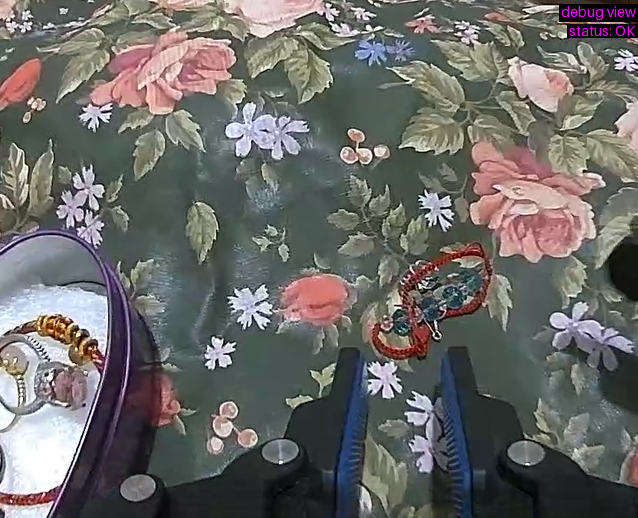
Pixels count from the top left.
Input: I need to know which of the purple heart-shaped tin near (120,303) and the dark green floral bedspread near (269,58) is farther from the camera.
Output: The dark green floral bedspread.
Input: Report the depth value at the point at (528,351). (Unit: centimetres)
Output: 14.3 cm.
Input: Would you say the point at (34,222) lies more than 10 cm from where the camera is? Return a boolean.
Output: True
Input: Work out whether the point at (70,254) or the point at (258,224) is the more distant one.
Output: The point at (258,224).
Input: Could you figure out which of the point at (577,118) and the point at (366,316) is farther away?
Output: The point at (577,118).
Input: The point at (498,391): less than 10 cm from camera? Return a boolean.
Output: False
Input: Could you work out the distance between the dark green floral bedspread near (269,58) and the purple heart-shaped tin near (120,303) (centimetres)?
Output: 12.0 cm.
